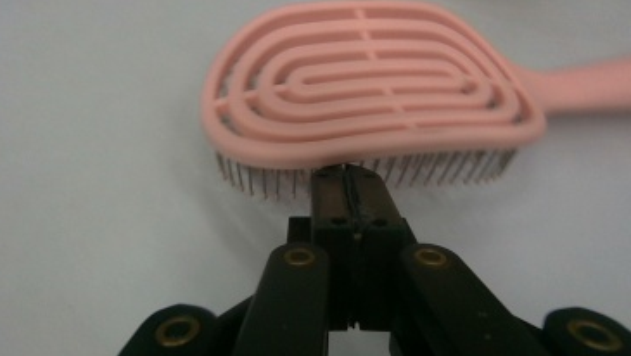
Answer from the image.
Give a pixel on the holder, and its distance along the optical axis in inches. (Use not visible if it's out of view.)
not visible
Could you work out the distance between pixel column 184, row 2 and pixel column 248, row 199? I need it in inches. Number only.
4.0
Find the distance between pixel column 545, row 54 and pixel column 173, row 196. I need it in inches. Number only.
7.2
